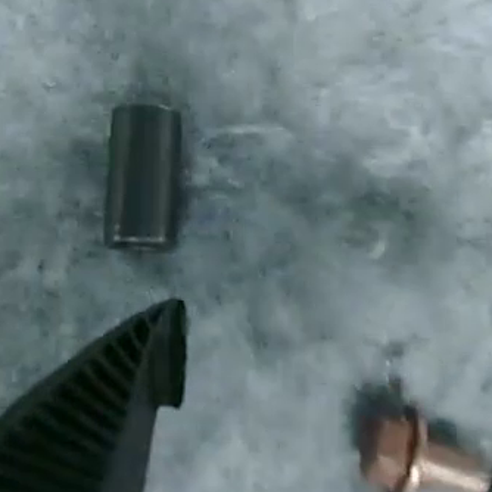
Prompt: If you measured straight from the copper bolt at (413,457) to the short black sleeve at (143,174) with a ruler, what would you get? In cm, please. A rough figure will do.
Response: 9 cm

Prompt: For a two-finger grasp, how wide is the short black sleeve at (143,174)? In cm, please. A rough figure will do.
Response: 2 cm

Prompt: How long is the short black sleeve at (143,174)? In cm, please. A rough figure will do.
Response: 3 cm

